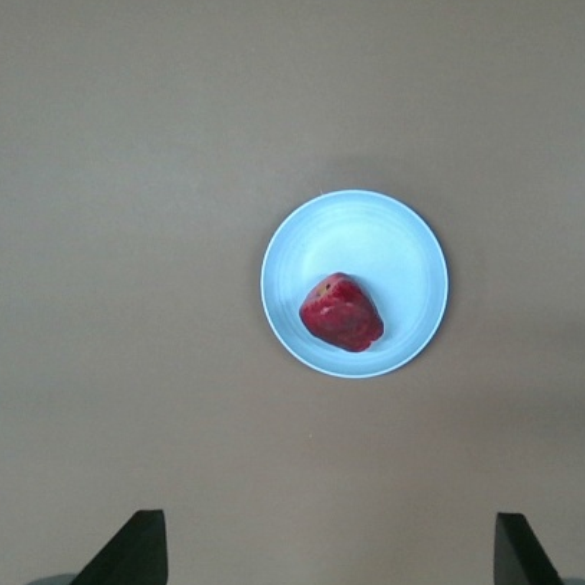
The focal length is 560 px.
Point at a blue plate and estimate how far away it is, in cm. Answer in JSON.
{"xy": [362, 235], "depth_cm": 59.9}
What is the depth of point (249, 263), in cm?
61.8
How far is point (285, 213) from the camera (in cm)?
60.7
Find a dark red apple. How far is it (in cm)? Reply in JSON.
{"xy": [339, 315], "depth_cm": 55.3}
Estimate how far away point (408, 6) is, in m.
0.565
